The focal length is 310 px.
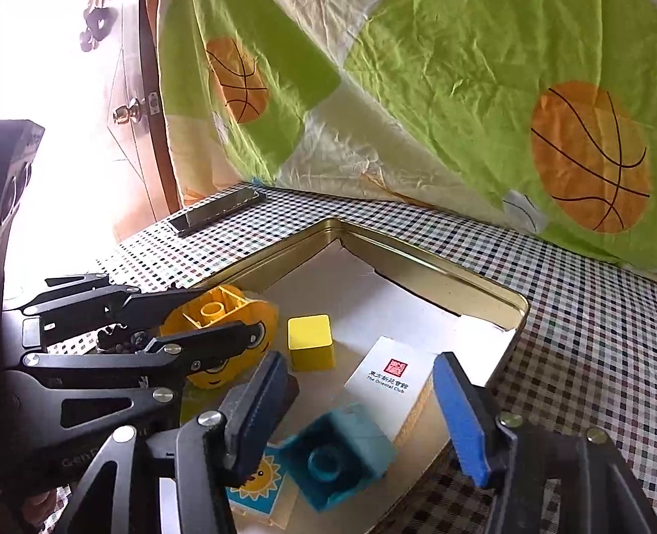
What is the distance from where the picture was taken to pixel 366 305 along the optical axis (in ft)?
0.834

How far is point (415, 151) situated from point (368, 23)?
0.178 metres

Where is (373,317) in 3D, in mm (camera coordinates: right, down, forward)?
(36, 40, 243)

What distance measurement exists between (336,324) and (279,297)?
2.26 inches

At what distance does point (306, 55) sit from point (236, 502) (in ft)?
1.576

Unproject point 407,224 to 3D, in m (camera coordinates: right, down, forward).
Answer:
(0.101, -0.055, 0.386)

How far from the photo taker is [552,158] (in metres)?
0.248

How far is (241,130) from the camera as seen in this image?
46.9 cm

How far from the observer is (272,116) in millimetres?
444

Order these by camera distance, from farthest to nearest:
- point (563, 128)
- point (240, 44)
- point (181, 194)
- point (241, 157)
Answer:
1. point (181, 194)
2. point (241, 157)
3. point (240, 44)
4. point (563, 128)

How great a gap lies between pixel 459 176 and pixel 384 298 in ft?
0.655

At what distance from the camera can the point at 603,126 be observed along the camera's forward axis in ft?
0.634

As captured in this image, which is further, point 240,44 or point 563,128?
point 240,44

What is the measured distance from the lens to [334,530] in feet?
0.371

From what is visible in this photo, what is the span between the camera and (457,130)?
0.306m

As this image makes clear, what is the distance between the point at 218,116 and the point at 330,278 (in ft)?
1.373

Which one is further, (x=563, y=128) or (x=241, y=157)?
(x=241, y=157)

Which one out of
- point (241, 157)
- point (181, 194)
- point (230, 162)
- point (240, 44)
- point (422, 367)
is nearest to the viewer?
point (422, 367)

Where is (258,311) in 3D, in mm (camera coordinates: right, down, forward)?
(-38, 24, 163)

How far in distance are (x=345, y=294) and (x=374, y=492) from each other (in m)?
0.166

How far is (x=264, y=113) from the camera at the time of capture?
0.447m

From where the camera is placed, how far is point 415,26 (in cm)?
25.6

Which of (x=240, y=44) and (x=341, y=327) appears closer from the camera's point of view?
(x=341, y=327)
